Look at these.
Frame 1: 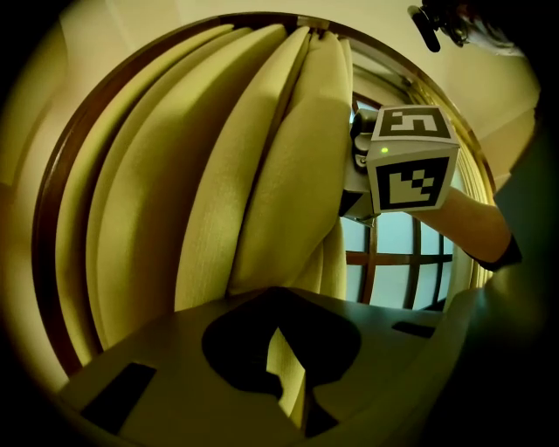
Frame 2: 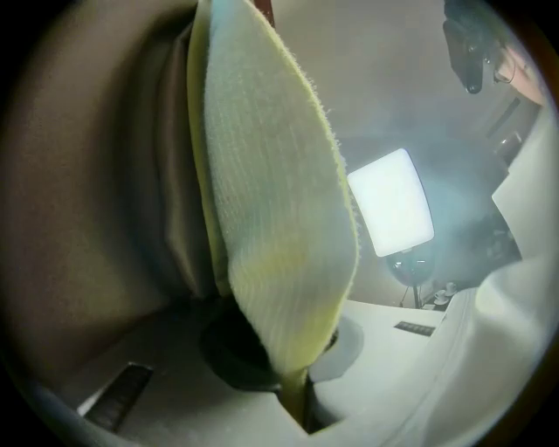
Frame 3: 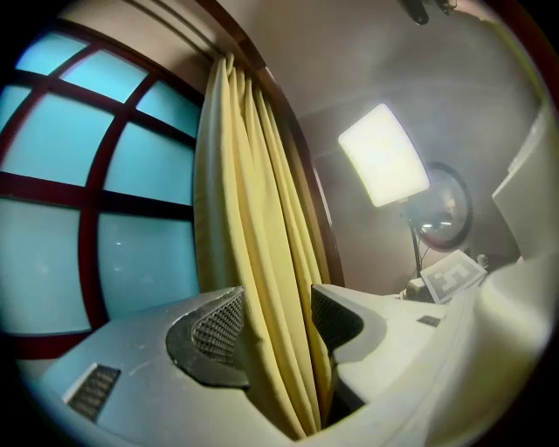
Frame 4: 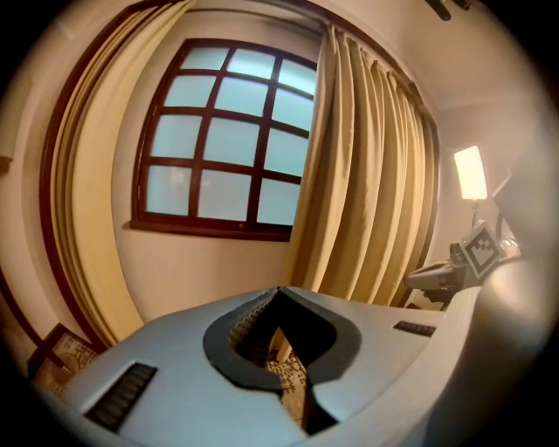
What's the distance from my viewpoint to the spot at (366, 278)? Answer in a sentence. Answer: The distance between the lens and the spot at (366, 278) is 73.1 cm.
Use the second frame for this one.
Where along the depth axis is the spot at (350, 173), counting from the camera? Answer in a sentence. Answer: The z-distance from the camera to the spot at (350, 173) is 52.7 cm.
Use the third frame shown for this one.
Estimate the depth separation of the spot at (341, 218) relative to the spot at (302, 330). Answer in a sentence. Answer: The depth of the spot at (341, 218) exceeds that of the spot at (302, 330) by 49.1 cm.
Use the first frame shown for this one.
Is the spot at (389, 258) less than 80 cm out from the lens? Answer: yes
